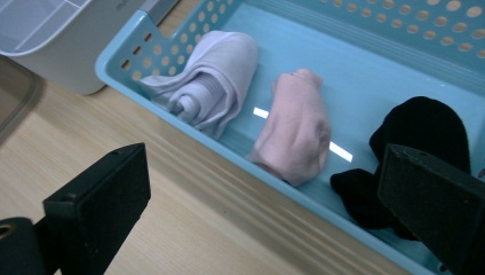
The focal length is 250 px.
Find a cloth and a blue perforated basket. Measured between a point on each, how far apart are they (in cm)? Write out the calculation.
Cloth: pixel (289, 149), depth ≈ 17.5 cm
Blue perforated basket: pixel (392, 50), depth ≈ 24.7 cm
Gap across the image ≈ 15.1 cm
Depth gap = 24.7 - 17.5 = 7.2 cm
Distance = sqrt(gap across the image^2 + depth gap^2) = sqrt(15.1^2 + 7.2^2) = 16.7 cm
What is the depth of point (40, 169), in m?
0.258
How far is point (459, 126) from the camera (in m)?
0.168
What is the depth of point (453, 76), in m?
0.231
